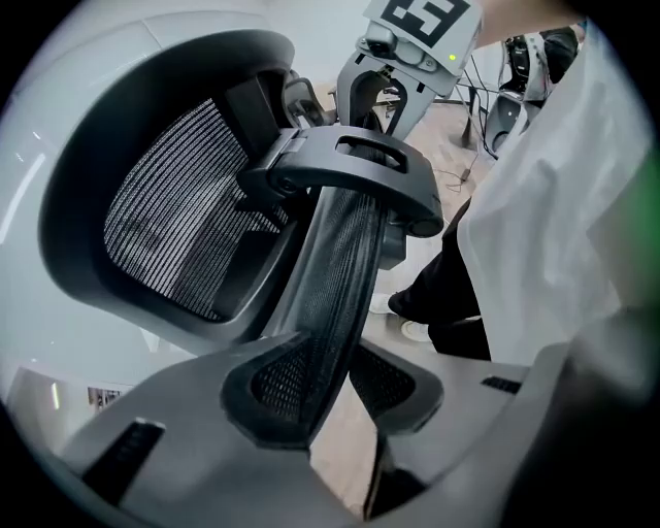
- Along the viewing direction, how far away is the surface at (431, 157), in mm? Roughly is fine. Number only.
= 1173
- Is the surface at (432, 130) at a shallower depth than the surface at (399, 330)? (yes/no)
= no
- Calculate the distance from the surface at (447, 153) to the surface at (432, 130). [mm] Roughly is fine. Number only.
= 601
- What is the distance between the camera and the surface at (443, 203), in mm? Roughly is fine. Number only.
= 943
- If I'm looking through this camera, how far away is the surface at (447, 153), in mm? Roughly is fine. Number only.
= 1147
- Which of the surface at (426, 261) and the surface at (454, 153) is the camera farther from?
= surface at (454, 153)
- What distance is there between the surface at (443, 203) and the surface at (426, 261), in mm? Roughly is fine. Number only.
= 501
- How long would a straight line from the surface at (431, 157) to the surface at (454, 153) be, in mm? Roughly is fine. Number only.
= 289
